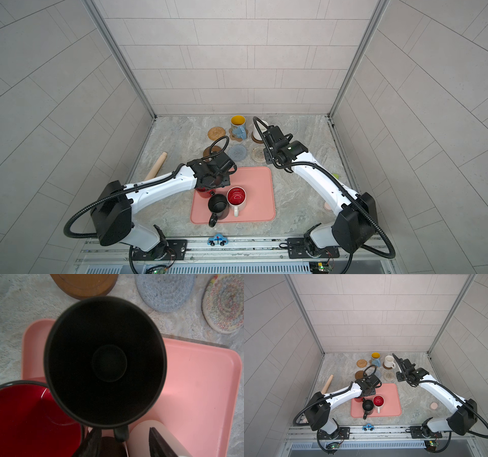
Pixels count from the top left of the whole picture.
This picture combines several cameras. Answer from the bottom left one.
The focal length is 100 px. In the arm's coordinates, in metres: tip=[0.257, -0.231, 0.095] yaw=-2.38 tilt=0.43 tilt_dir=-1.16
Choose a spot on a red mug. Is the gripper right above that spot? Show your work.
Red mug: pixel (23, 416)
Going straight down, the gripper lands at: (123, 429)
Error right in the picture ≈ -0.115 m
Error up in the picture ≈ -0.002 m
Picture right, in the arm's axes = (cos(yaw), sin(yaw)) = (cos(-2.38), sin(-2.38)) = (-0.724, -0.690)
Picture up, in the arm's axes = (-sin(yaw), cos(yaw)) = (0.690, -0.724)
Move = error right * picture right + error up * picture up = -0.115 * (-0.724, -0.690) + (-0.002) * (0.690, -0.724) = (0.082, 0.081) m
Goal = tip + move = (0.257, -0.231) + (0.082, 0.081) = (0.339, -0.150) m
Length of the move = sqrt(0.082^2 + 0.081^2) = 0.115 m
Lined up (within 0.02 m)? 0.115 >= 0.02, so no
